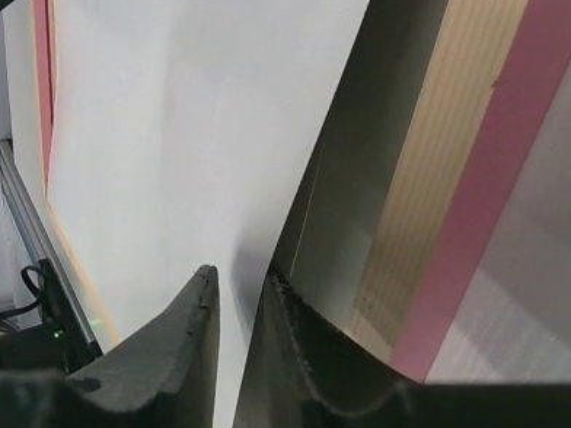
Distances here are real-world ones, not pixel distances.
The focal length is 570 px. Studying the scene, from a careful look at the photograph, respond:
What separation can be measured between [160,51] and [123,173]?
92mm

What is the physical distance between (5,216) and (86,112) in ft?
1.535

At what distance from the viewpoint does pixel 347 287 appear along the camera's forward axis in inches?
6.81

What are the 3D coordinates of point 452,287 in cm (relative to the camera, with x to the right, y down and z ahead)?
(3.9, 1.7, 13.6)

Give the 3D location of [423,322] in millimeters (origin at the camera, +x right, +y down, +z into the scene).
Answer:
(34, 27, 143)

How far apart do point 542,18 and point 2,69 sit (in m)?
0.669

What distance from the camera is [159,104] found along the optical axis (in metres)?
0.258

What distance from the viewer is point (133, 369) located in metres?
0.080

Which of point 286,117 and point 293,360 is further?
point 286,117

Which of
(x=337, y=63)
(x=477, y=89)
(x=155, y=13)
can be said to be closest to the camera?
(x=477, y=89)

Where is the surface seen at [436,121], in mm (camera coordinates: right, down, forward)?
(32, -20, 123)

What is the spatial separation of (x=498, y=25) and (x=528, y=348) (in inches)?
2.67

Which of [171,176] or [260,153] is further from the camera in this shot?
[171,176]

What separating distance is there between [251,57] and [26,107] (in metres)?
0.394

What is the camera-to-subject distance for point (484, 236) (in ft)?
0.419

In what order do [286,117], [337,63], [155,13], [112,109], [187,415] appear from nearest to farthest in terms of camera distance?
[187,415], [337,63], [286,117], [155,13], [112,109]

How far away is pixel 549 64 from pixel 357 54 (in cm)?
6.3

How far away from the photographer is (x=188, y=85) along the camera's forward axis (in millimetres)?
231

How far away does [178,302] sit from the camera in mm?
114

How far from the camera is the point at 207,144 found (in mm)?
223

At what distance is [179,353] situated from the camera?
0.088m

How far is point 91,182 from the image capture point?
368mm

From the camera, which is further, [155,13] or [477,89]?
[155,13]
